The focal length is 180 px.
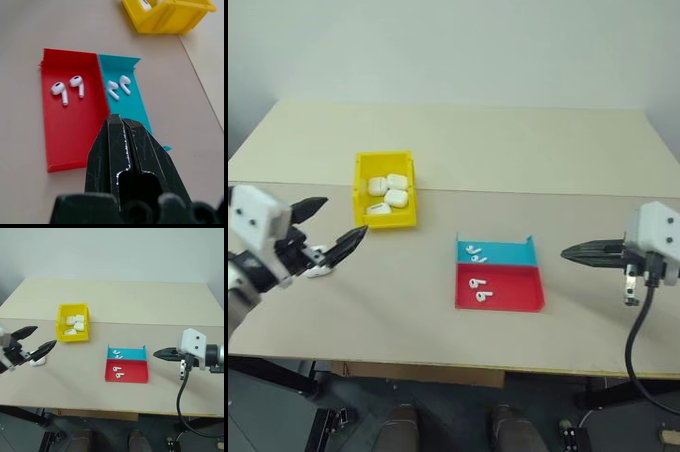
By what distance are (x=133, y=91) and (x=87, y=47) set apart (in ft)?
0.342

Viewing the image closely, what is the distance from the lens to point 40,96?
0.234 m

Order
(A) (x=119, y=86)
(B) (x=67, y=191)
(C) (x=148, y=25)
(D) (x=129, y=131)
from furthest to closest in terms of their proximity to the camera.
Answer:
(C) (x=148, y=25)
(A) (x=119, y=86)
(B) (x=67, y=191)
(D) (x=129, y=131)

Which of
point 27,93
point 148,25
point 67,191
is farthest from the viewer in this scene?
point 148,25

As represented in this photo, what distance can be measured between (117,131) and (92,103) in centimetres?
18.5

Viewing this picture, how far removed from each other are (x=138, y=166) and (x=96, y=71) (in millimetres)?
214

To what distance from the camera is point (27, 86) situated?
234 mm

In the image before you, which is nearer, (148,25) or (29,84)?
(29,84)

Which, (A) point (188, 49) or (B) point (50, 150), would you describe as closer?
(B) point (50, 150)

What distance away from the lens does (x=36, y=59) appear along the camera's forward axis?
10.11 inches

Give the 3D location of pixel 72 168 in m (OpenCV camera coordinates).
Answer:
(-0.043, 0.062, 0.201)

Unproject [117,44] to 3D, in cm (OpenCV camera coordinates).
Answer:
(1.1, -12.1, 33.0)

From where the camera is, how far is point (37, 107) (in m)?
0.226

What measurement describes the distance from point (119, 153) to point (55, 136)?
0.167m

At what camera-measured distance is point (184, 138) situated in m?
0.287

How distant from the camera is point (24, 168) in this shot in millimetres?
190

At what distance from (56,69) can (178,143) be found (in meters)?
0.209

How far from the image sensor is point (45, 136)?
21.2 centimetres

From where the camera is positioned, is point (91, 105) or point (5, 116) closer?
point (5, 116)

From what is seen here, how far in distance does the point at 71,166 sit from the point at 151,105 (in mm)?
160

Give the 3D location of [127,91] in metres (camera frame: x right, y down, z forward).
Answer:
(0.023, -0.031, 0.284)

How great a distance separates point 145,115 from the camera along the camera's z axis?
281 millimetres

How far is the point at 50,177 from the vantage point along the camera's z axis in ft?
0.639
